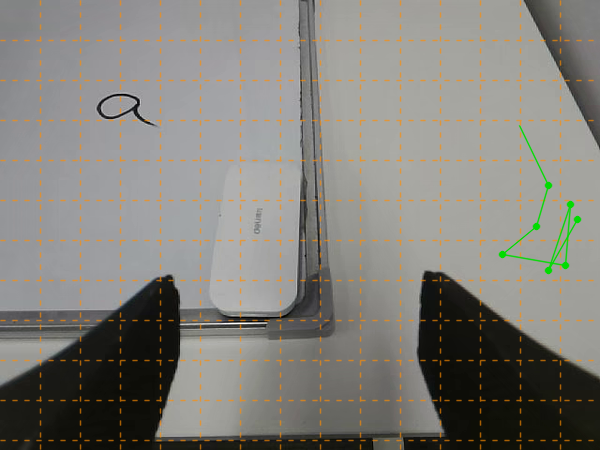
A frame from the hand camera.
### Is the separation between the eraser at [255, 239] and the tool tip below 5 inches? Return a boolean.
false

